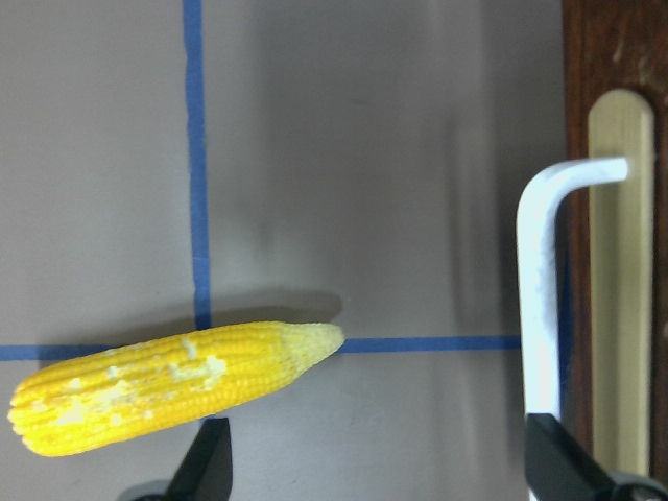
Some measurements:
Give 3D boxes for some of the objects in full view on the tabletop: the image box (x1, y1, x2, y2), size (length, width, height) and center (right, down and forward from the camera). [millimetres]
1. yellow corn cob: [8, 321, 343, 456]; [178, 46, 47]; [-86, 68, 284] mm

